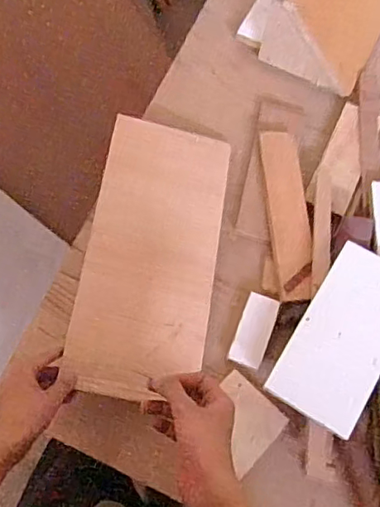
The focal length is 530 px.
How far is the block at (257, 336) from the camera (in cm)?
71.2
